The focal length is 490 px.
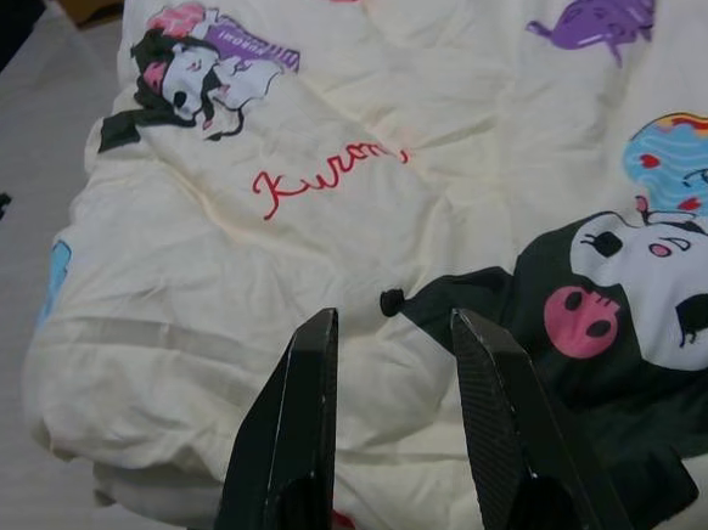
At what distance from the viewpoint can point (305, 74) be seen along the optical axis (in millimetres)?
470

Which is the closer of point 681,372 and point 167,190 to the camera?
point 681,372

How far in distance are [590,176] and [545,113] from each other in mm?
74

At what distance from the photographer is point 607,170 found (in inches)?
12.86

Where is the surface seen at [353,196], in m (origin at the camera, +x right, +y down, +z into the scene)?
(0.000, -0.049, 0.357)

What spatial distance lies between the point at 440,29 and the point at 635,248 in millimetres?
299

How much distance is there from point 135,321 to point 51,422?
8.7 cm

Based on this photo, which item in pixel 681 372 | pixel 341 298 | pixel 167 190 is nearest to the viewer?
pixel 681 372

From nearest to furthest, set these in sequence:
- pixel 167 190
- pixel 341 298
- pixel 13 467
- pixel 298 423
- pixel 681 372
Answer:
pixel 298 423, pixel 681 372, pixel 341 298, pixel 167 190, pixel 13 467

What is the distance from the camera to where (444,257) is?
308 millimetres

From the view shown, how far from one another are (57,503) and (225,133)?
706 millimetres

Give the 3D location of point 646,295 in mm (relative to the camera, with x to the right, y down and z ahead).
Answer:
(147, 16, 251)

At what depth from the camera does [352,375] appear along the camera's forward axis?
0.914 ft

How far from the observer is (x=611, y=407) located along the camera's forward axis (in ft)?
0.849

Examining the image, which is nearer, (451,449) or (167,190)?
(451,449)

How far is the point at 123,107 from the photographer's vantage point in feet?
1.783

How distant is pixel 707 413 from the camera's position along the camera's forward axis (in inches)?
9.61

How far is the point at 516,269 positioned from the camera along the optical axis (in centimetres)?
28.4

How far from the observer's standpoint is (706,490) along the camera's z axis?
242mm

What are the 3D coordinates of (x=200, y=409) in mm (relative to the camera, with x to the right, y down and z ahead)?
(-95, 89, 309)

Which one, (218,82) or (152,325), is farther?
(218,82)

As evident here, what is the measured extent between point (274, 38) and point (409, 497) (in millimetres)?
447

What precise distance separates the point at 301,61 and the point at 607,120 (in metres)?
0.280
